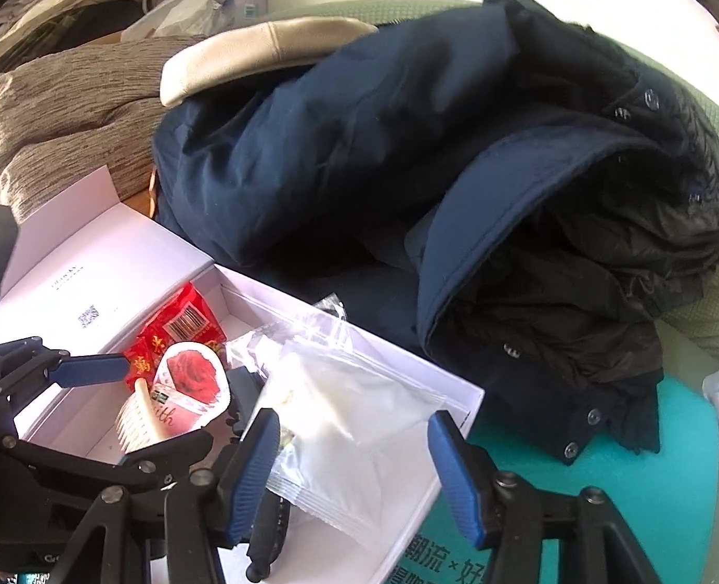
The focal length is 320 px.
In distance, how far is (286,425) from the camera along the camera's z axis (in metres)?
0.139

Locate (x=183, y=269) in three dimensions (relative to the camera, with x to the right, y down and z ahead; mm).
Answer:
(-142, -22, 232)

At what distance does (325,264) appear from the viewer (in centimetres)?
22.5

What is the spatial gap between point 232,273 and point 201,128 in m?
0.123

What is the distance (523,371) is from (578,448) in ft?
0.285

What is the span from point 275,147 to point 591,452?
0.301 metres

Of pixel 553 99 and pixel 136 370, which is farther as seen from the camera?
pixel 136 370

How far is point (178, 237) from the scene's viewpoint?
0.858 ft

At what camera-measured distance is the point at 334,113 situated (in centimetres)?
15.0

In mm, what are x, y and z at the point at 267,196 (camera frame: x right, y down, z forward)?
(-50, -54, 167)

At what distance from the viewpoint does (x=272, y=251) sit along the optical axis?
20.9 centimetres

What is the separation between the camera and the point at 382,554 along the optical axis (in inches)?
5.23

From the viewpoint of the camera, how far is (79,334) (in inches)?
6.82

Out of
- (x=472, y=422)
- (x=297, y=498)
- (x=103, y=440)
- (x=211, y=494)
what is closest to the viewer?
(x=211, y=494)

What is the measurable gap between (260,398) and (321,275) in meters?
0.098

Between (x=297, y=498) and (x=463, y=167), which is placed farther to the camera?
(x=463, y=167)

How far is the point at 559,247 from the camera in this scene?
17.4cm
